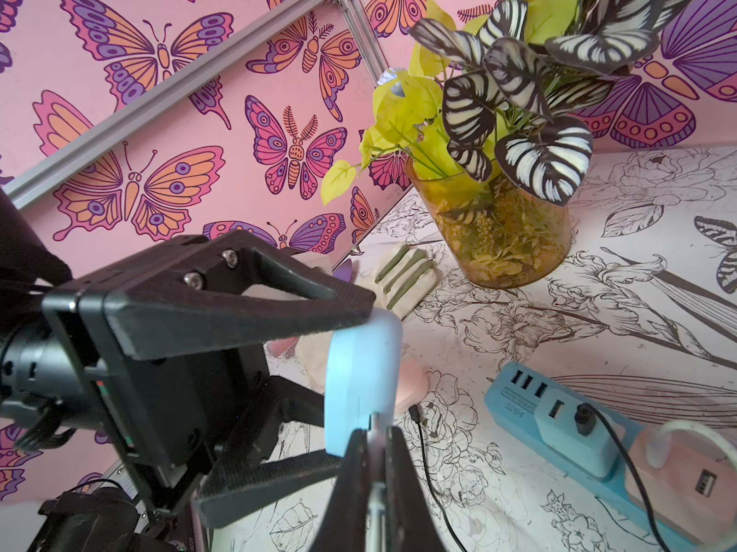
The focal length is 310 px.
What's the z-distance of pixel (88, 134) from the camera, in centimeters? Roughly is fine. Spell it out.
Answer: forty-five centimetres
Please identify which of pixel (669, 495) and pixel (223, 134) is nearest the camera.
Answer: pixel (669, 495)
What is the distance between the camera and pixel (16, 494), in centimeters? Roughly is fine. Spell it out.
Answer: fifty-three centimetres
